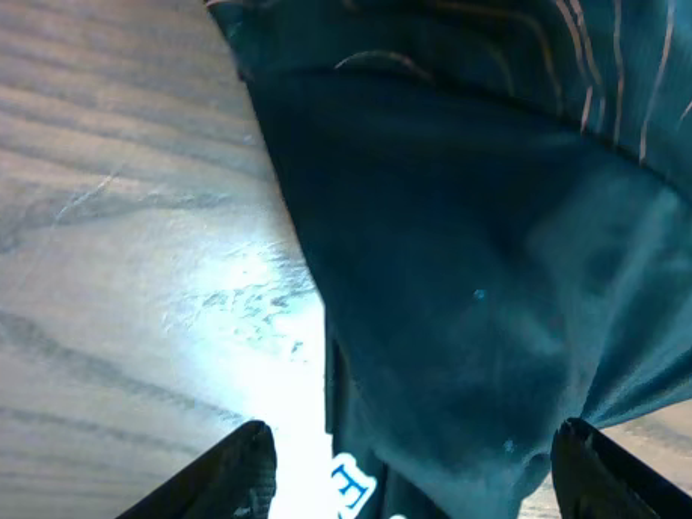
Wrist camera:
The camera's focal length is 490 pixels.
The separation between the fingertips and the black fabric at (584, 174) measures 0.090 metres.
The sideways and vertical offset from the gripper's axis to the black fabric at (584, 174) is 0.049 metres right and 0.036 metres up.
